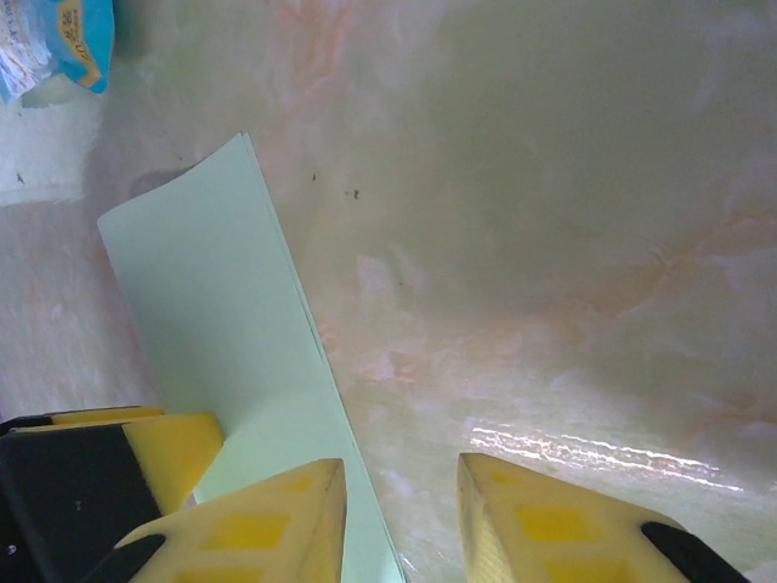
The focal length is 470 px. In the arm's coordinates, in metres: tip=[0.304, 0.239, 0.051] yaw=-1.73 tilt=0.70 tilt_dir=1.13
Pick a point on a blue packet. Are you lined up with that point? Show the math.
Blue packet: pixel (50, 37)
Going straight down, the gripper lands at: (494, 403)
Offset right in the picture ≈ -0.171 m
Offset up in the picture ≈ 0.111 m
Picture right, in the arm's axes = (cos(yaw), sin(yaw)) = (cos(-1.73), sin(-1.73)) = (-0.159, -0.987)
Picture up, in the arm's axes = (-sin(yaw), cos(yaw)) = (0.987, -0.159)
Move = offset right × picture right + offset up × picture up = -0.171 × (-0.159, -0.987) + 0.111 × (0.987, -0.159) = (0.137, 0.151) m
Target = tip + move = (0.304, 0.239) + (0.137, 0.151) = (0.441, 0.390) m
Length of the move = √(0.137² + 0.151²) = 0.204 m
Lined up (within 0.02 m)? 0.204 ≥ 0.02, so no
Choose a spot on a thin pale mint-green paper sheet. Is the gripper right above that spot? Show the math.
Thin pale mint-green paper sheet: pixel (198, 252)
Going straight down, the gripper lands at: (494, 403)
Offset right in the picture ≈ -0.130 m
Offset up in the picture ≈ 0.029 m
Picture right, in the arm's axes = (cos(yaw), sin(yaw)) = (cos(-1.73), sin(-1.73)) = (-0.159, -0.987)
Picture up, in the arm's axes = (-sin(yaw), cos(yaw)) = (0.987, -0.159)
Move = offset right × picture right + offset up × picture up = -0.130 × (-0.159, -0.987) + 0.029 × (0.987, -0.159) = (0.049, 0.124) m
Target = tip + move = (0.304, 0.239) + (0.049, 0.124) = (0.353, 0.363) m
Length of the move = √(0.049² + 0.124²) = 0.133 m
Lined up (within 0.02 m)? 0.133 ≥ 0.02, so no
